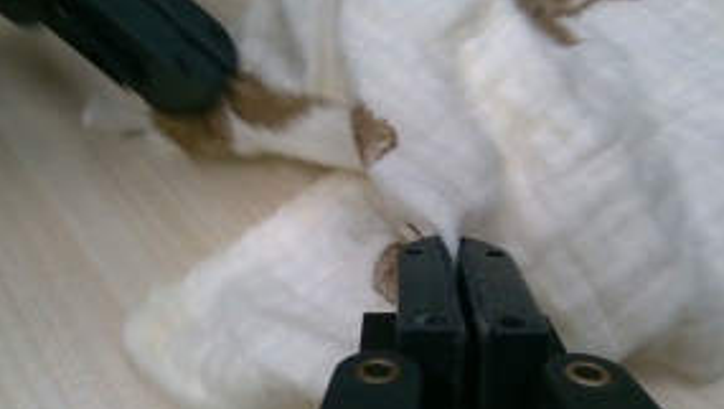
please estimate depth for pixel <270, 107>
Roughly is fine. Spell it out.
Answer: one hundred seventy-five millimetres
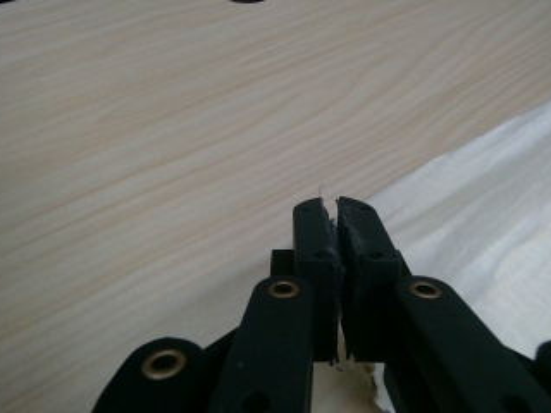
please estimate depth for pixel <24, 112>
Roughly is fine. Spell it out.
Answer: two hundred thirty-one millimetres
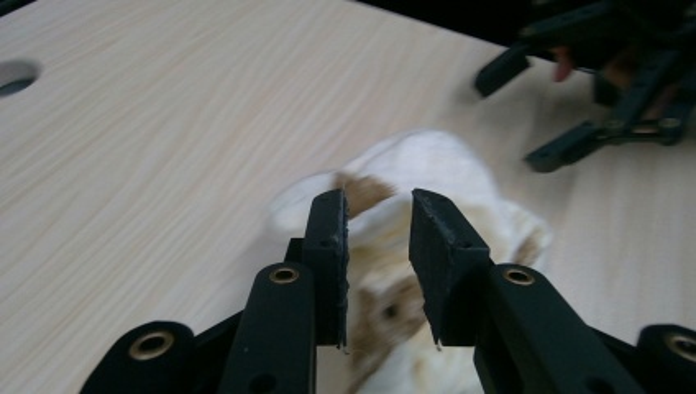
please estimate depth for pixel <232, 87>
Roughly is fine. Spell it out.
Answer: two hundred eighty-five millimetres
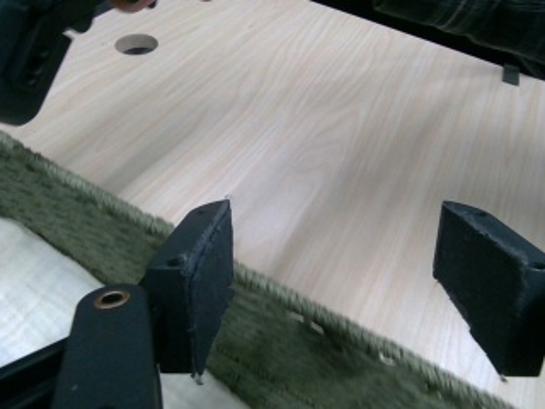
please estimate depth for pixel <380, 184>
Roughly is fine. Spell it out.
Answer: three hundred forty-six millimetres
